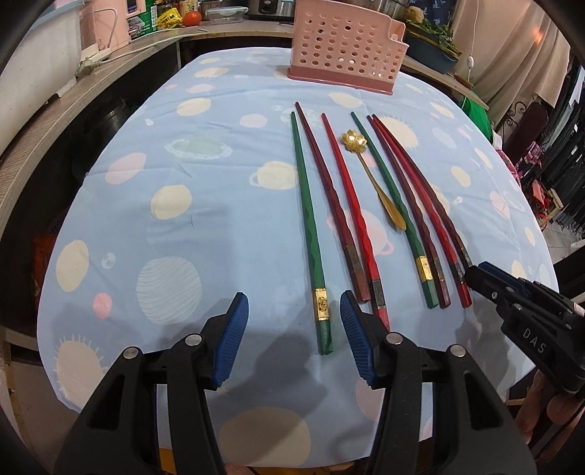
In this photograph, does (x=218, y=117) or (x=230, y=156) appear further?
(x=218, y=117)

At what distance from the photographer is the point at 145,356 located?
6.7cm

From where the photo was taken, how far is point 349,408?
10.1 cm

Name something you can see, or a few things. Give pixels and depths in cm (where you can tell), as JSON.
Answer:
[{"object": "tablecloth", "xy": [164, 227], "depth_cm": 14.5}, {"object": "pink basket", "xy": [345, 46]}]

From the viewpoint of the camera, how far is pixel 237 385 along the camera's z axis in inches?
4.04

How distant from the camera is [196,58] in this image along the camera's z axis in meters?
0.358

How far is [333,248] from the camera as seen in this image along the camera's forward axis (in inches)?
5.99

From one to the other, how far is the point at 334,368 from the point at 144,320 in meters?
0.120

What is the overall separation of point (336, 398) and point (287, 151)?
0.198m

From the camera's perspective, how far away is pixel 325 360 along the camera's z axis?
0.115 m

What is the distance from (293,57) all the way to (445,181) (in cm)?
28.0

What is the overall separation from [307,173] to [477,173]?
26.2 centimetres

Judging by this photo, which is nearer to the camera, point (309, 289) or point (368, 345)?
point (368, 345)

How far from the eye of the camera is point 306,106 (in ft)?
0.801

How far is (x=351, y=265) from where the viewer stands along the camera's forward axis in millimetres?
145

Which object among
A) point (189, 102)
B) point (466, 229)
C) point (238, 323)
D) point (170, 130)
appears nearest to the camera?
point (238, 323)

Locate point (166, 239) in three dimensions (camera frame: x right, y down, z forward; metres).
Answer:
(-0.089, 0.002, 0.141)

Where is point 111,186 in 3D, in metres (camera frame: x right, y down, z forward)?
(-0.171, -0.047, 0.157)
